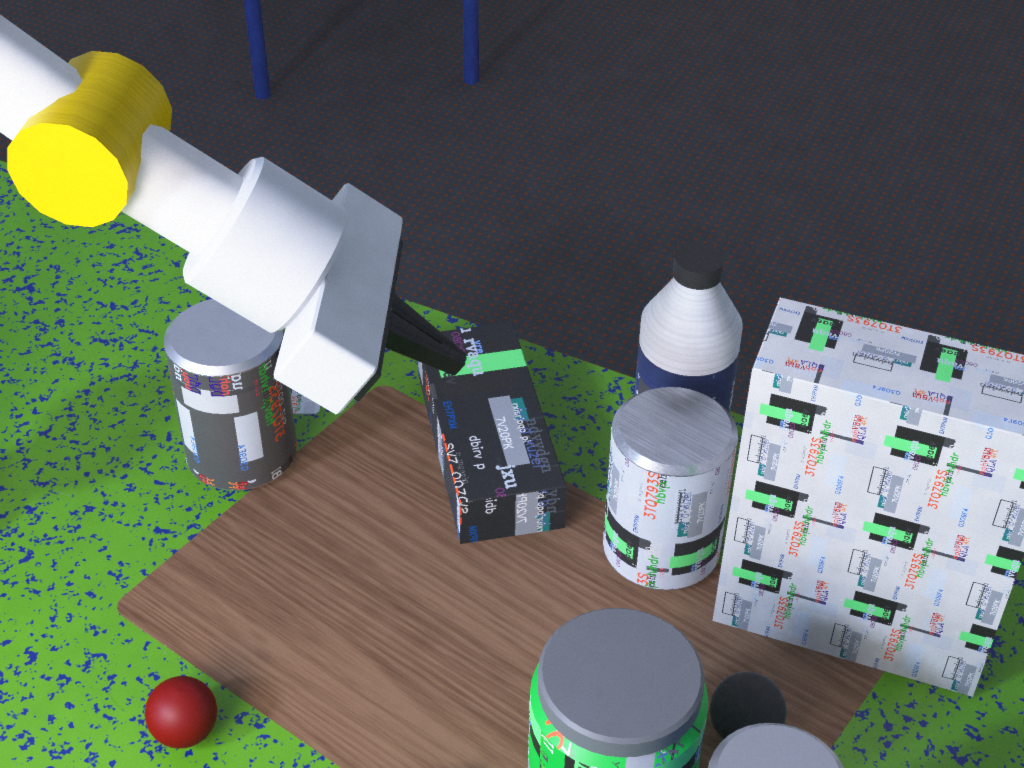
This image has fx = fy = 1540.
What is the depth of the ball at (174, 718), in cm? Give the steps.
Physical size ≈ 3.9 cm
Edges: (155, 738), (206, 686)
Apparent size = √((206 - 155)² + (738 - 686)²) = 73 px
Distance from the camera = focal length × physical size / apparent size = 1540 × 3.9 / 73 = 82.3 cm
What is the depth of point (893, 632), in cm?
88.3
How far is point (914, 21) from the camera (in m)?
2.997
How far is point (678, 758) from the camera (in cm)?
74.6
